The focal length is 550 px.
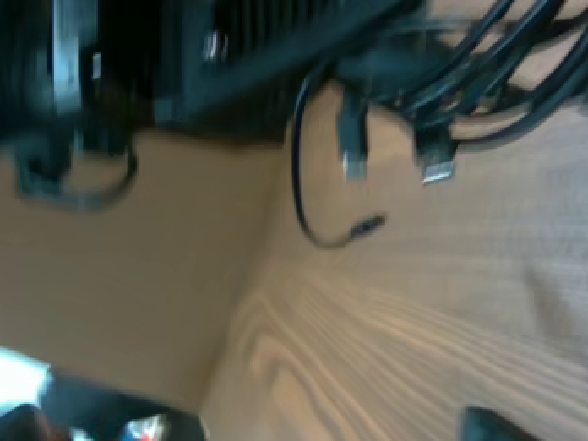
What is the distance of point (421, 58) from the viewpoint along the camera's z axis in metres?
0.15

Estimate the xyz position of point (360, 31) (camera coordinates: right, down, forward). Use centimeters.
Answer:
(1.9, -5.4, 16.0)

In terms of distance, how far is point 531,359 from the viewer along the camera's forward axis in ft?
0.90

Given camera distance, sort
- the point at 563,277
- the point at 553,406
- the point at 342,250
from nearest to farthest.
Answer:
the point at 553,406
the point at 563,277
the point at 342,250

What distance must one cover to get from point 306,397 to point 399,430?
17.3 cm

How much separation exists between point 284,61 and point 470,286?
227 millimetres

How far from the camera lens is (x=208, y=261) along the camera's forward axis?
0.91 meters

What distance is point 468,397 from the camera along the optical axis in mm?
309

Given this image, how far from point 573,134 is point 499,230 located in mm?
67

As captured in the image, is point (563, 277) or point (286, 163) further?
point (286, 163)

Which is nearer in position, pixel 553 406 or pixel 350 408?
pixel 553 406

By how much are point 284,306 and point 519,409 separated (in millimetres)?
423

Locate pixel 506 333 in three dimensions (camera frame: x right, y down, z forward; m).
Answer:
(0.112, 0.060, 0.298)

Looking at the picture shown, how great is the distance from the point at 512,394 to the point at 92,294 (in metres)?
0.75

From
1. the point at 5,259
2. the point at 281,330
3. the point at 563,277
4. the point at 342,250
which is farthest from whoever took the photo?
the point at 5,259

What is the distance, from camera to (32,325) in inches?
33.96

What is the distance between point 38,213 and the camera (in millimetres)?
867

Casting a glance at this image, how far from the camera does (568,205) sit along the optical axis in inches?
11.33

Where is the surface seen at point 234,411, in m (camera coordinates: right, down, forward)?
(-0.082, 0.260, 0.735)

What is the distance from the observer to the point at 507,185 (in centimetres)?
34.2

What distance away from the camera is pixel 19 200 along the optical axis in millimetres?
862

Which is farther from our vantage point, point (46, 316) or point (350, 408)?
point (46, 316)

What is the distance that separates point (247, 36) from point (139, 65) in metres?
0.04
